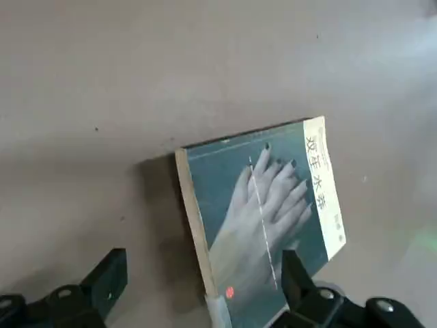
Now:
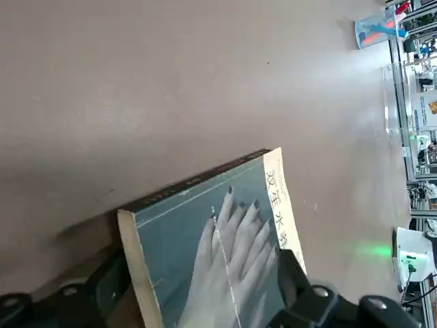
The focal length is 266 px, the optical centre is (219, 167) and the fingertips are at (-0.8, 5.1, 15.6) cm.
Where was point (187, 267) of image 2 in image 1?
[225, 199]
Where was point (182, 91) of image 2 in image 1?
[231, 62]
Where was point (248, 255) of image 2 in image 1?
[282, 204]
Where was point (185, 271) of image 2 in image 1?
[223, 201]
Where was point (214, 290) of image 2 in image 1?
[248, 224]
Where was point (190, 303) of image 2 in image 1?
[225, 227]
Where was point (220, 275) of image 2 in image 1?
[253, 214]
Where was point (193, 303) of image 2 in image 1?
[229, 228]
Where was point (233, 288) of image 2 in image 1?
[266, 227]
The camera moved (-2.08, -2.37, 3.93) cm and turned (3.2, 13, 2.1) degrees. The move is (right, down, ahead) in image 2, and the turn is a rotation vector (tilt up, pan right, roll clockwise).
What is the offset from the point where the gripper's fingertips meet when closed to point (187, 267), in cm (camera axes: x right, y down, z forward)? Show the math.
In image 1: (225, 199)
Lens distortion: small
With the camera's turn undone = (225, 199) rotated by (-3.2, -13, -2.1) degrees = (165, 216)
Parallax in y = 216 - 267 = -51 px
Pixels from centre = 216 - 167 = 49 px
Depth = (focal length * move down - pixels from centre * move ahead) / parallax = (266 * (-2.37) - 49 * 3.93) / (-51) = (-630.42 - 192.57) / (-51) = -822.99 / (-51) = 16.1 cm
Right of the camera = (x - centre x) * depth / focal length = (187 - 219) * 16.1 / 266 = -1.9 cm
Down from the camera = (y - centre y) * depth / focal length = (267 - 167) * 16.1 / 266 = 6.1 cm
Offset = (right, down, depth) - fingertips = (-1.9, 6.1, 16.1) - (-0.8, 5.1, 15.6) = (-1.1, 1.0, 0.5) cm
Would closing now pinch that exact spot? maybe
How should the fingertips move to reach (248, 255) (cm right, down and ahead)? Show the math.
In image 1: (282, 204)
Lens distortion: small
With the camera's turn undone = (282, 204) rotated by (-3.2, -13, -2.1) degrees = (222, 217)
Parallax in y = 217 - 255 = -38 px
Pixels from centre = 217 - 167 = 50 px
Depth = (focal length * move down - pixels from centre * move ahead) / parallax = (266 * (-2.37) - 50 * 3.93) / (-38) = (-630.42 - 196.5) / (-38) = -826.92 / (-38) = 21.8 cm
Right of the camera = (x - centre x) * depth / focal length = (248 - 219) * 21.8 / 266 = 2.4 cm
Down from the camera = (y - centre y) * depth / focal length = (255 - 167) * 21.8 / 266 = 7.2 cm
Offset = (right, down, depth) - fingertips = (2.4, 7.2, 21.8) - (-0.8, 5.1, 15.6) = (3.2, 2.1, 6.2) cm
Would closing now pinch that exact spot? no
